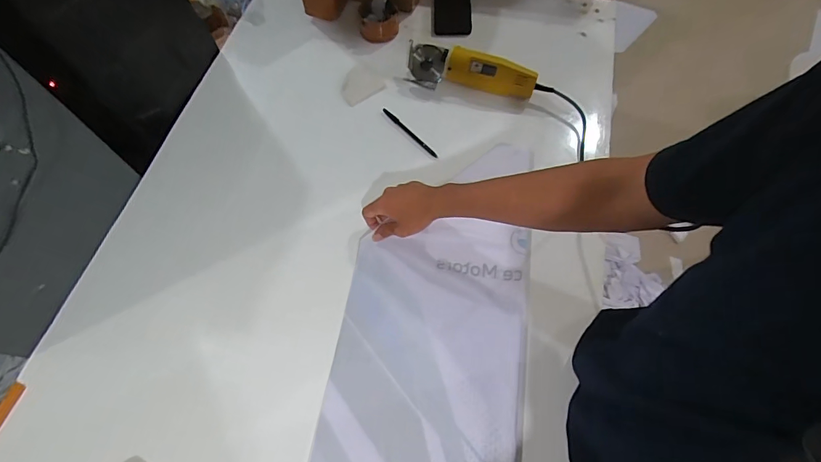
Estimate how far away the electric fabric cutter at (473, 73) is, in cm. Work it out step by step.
Opposite edges: (408, 62), (537, 79)
Actual size across the view ≈ 24.2 cm
Size in pixels = √((537 - 408)² + (79 - 62)²) = 130 px
Focal length ≈ 410 px
Distance from the camera = focal length · actual size / size in pixels = 410 · 24.2 / 130 = 76.3 cm
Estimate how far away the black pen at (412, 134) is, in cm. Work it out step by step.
Opposite edges: (382, 108), (438, 158)
Actual size across the view ≈ 13.2 cm
Size in pixels = √((438 - 382)² + (158 - 108)²) = 75 px
Distance from the camera = focal length · actual size / size in pixels = 410 · 13.2 / 75 = 72.2 cm
